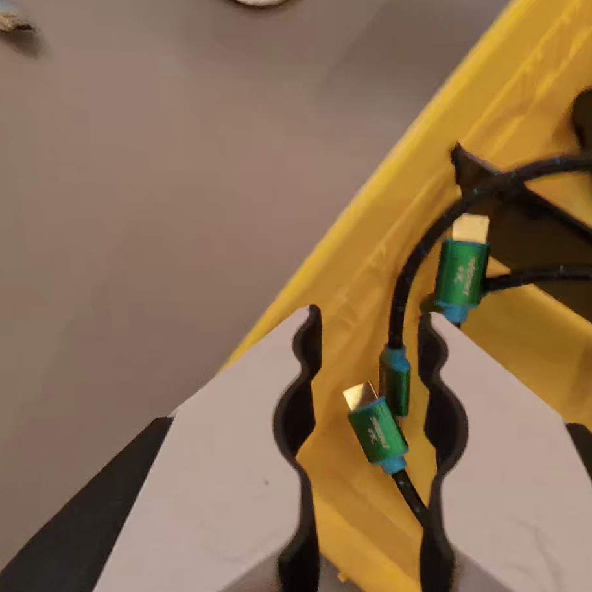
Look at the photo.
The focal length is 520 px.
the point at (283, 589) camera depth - 2.6 in
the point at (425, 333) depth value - 4.8 in
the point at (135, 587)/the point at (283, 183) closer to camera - the point at (135, 587)
